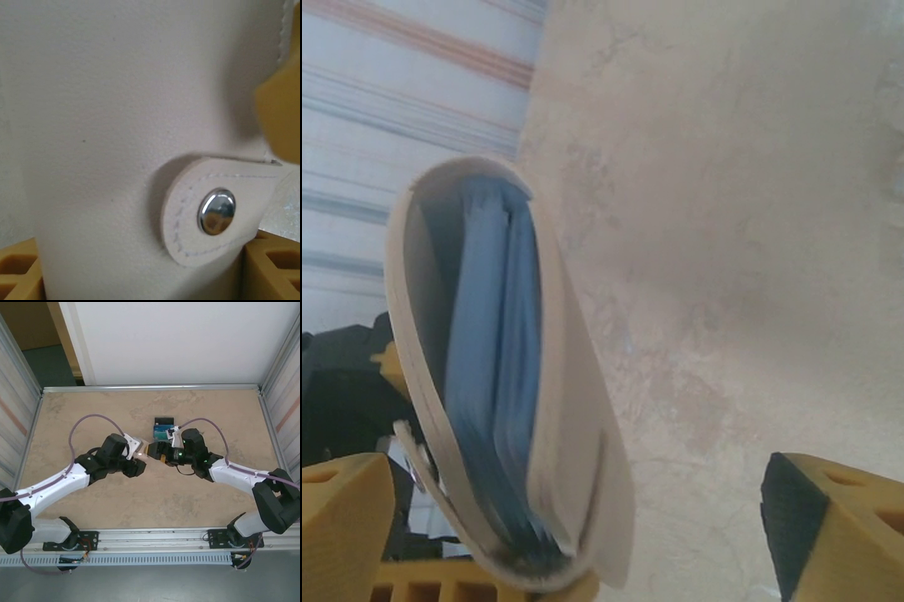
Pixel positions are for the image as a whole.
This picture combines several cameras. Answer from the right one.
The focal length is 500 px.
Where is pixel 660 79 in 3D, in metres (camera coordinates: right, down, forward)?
(0.042, -0.165, 0.369)

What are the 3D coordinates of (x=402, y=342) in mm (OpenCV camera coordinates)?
(-38, 8, 92)

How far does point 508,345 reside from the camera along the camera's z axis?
9.4cm

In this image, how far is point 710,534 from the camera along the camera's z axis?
268 millimetres

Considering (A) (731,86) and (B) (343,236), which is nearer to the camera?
(A) (731,86)

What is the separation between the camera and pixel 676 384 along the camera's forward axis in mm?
308

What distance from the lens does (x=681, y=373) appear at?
30.5cm

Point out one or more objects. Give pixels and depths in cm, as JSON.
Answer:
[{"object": "card holder", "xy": [493, 377], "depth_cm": 9.2}]

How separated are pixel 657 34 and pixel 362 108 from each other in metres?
0.393

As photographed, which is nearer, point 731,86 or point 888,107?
point 888,107

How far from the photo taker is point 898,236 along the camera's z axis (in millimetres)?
206

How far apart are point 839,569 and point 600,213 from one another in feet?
1.193

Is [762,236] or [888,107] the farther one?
[762,236]

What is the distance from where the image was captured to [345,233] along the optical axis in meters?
0.602

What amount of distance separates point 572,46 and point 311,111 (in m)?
0.316

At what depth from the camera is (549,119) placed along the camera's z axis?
0.545 m

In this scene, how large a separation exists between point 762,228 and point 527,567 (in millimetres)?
213

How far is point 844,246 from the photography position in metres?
0.225
